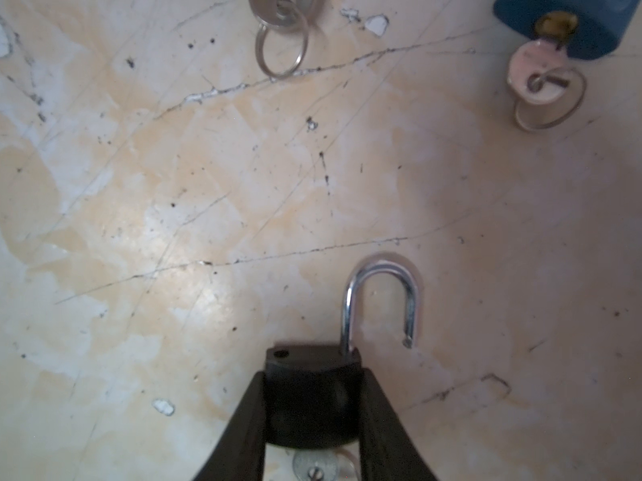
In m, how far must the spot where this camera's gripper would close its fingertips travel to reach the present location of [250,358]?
0.02

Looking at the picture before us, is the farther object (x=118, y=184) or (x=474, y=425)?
(x=474, y=425)

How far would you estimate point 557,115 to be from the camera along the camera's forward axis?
0.311 feet

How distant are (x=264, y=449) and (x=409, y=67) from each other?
0.12 meters

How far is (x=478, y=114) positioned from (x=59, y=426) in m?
0.18

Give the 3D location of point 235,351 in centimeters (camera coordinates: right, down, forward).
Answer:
(-3.1, 3.7, 9.6)

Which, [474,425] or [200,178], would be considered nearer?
[200,178]

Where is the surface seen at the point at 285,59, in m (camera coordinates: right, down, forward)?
(-0.012, -0.054, 0.085)

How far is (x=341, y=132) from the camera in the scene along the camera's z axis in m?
0.09

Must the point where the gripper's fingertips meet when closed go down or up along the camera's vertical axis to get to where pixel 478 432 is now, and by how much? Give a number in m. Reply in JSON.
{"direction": "down", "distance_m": 0.021}

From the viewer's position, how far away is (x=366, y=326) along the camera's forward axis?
99mm

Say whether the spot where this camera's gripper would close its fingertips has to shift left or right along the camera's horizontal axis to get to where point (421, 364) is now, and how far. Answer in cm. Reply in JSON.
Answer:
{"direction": "right", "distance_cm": 4.3}

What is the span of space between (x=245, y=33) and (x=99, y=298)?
0.314 ft

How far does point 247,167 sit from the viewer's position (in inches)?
3.46

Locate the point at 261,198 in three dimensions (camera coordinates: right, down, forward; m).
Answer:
(-0.020, -0.013, 0.090)

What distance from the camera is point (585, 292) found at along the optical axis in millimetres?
105

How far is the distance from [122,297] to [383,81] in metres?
0.11

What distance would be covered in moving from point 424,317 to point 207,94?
10.3cm

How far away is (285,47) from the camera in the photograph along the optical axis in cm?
8.4

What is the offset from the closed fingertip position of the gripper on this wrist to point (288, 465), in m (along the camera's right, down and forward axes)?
(-0.007, 0.031, 0.008)

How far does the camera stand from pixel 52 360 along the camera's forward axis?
90mm

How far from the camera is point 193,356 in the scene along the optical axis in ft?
0.31

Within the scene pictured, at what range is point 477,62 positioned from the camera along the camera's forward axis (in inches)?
3.56

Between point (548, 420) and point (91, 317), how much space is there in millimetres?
173
